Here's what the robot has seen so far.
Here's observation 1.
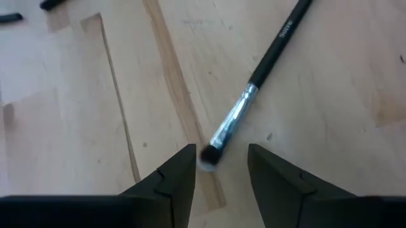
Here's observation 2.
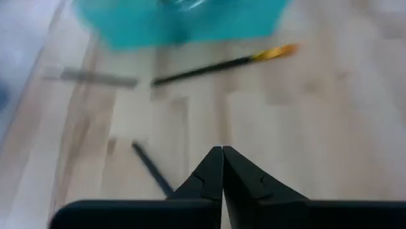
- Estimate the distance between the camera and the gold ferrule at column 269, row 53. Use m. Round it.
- 0.26 meters
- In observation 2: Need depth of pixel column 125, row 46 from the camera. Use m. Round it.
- 0.29 meters
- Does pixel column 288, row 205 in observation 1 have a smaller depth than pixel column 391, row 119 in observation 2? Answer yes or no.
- yes
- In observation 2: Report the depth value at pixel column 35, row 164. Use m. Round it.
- 0.22 meters
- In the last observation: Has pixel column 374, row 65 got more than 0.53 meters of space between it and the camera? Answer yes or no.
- no
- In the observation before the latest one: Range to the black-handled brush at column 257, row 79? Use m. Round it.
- 0.12 meters
